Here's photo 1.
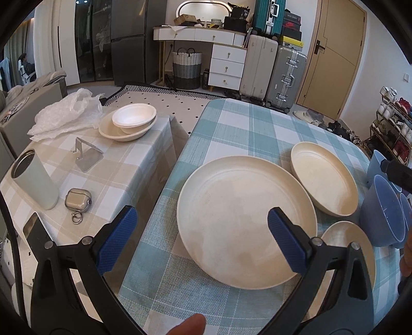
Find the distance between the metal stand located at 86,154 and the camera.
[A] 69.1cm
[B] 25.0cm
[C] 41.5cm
[C]
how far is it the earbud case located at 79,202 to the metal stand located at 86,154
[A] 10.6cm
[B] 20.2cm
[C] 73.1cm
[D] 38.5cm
[B]
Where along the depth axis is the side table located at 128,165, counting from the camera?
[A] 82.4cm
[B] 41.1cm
[B]
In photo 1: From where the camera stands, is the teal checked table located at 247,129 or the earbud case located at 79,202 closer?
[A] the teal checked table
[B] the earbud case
[B]
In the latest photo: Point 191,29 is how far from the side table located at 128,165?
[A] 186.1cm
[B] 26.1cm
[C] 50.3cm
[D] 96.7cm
[A]
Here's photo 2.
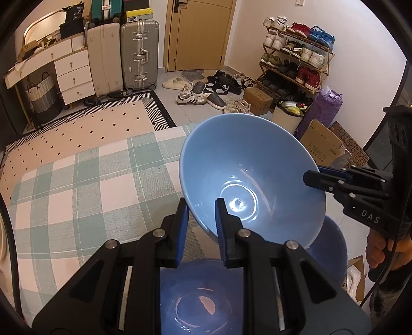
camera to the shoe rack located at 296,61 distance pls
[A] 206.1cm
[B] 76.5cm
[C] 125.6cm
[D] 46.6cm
[C]
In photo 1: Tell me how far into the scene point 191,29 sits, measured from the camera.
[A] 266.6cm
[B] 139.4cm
[B]
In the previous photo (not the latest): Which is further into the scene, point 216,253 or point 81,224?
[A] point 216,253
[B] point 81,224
[B]
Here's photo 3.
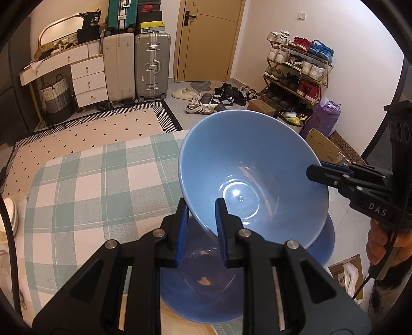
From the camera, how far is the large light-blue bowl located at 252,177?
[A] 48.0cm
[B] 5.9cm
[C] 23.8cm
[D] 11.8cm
[C]
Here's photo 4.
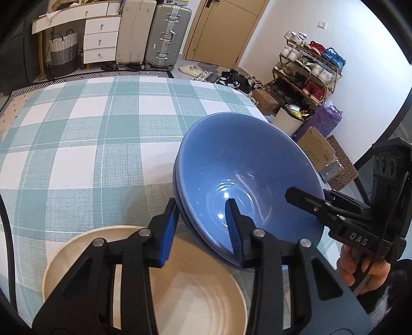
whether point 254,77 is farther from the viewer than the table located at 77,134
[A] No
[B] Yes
[B]
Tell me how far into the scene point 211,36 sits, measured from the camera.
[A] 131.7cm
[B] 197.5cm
[B]
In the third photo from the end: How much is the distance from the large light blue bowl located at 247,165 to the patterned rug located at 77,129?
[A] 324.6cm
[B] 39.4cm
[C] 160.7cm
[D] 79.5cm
[C]
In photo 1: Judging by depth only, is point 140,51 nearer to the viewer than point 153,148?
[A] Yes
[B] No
[B]
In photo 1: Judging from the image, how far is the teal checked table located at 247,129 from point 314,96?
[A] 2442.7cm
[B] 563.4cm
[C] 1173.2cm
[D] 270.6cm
[D]
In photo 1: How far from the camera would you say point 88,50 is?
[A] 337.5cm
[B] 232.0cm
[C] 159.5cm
[C]
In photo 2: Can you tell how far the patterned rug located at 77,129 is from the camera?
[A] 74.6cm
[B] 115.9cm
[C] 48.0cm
[B]
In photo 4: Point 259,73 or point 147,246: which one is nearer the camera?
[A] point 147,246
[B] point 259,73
[A]
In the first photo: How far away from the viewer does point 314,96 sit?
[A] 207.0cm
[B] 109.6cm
[A]
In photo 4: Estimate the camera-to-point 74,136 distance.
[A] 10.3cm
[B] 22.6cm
[B]
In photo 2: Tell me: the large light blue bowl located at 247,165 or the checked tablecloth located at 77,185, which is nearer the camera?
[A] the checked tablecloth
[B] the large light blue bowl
[B]
